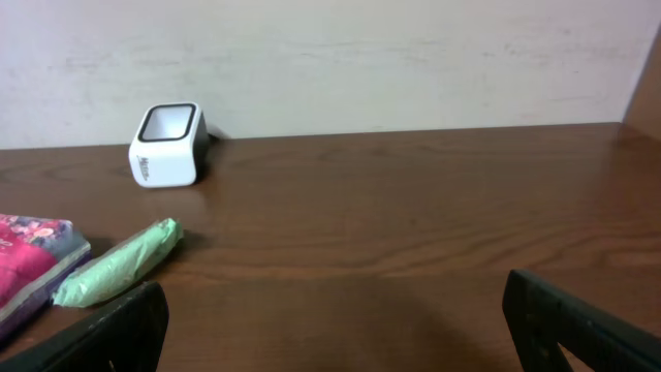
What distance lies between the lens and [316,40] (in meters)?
0.527

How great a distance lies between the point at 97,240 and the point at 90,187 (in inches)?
5.67

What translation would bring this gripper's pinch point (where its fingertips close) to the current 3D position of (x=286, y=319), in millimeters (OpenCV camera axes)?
(-34, 79, 186)

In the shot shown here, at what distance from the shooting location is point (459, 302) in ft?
0.944

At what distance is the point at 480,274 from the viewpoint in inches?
12.33

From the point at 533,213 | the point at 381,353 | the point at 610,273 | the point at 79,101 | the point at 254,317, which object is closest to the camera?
the point at 381,353

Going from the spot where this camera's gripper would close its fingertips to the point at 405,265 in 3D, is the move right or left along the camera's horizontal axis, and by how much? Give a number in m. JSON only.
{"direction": "right", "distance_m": 0.076}

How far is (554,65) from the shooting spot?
0.551 metres

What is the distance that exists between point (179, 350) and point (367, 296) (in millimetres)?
159

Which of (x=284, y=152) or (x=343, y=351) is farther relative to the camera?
(x=284, y=152)

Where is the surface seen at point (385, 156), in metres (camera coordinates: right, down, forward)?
(0.092, -0.044, 0.528)

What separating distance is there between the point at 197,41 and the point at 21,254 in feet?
1.249

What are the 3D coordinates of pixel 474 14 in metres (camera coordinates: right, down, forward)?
(0.226, -0.261, 0.511)

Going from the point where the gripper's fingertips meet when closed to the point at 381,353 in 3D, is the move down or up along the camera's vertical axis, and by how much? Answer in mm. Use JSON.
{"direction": "down", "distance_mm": 93}

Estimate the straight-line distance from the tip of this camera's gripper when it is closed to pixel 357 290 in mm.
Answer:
219

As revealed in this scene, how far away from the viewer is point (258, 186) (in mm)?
467

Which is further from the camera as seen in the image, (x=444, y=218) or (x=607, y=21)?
(x=607, y=21)

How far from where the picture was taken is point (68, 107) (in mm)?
578

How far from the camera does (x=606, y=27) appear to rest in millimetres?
523

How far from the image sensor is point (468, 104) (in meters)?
0.585

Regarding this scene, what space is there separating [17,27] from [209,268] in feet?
1.695

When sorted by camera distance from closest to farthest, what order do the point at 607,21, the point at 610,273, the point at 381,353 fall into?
the point at 381,353
the point at 610,273
the point at 607,21

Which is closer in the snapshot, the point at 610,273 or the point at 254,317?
the point at 254,317

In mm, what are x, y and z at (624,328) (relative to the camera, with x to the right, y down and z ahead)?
(56, 27, 63)

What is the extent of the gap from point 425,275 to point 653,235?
255 mm

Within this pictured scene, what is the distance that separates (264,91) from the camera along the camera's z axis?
568mm

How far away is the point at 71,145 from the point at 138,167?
0.275 meters
